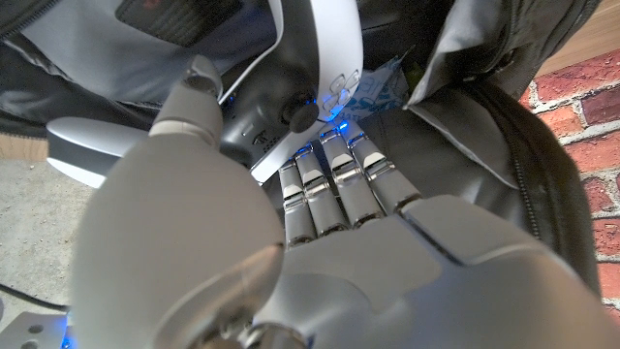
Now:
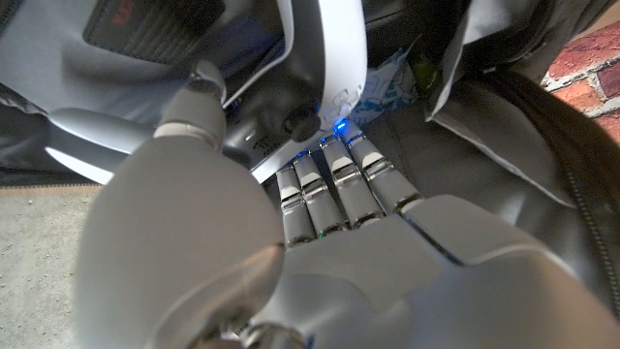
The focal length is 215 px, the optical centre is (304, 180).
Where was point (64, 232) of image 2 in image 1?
[62, 200]
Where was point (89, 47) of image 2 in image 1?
[119, 23]
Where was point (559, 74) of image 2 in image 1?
[547, 98]
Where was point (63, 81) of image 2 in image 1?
[91, 50]
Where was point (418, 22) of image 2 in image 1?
[412, 33]
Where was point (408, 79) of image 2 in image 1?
[401, 85]
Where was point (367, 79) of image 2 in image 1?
[363, 80]
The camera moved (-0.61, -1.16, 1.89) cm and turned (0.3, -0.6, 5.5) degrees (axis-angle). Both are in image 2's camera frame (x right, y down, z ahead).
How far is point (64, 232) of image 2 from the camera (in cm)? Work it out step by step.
In image 1: (62, 200)
Lens distortion: small
Without the rotation = (62, 200) rotated by (-0.3, 0.6, -5.5) degrees = (70, 224)
Disparity in y = 224 - 232 = -8 px, too small to triangulate
Estimated depth: about 54.6 cm
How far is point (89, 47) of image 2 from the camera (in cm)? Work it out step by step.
In image 1: (119, 23)
Lens distortion: small, but non-square pixels can throw off triangulation
Estimated depth: about 10.9 cm
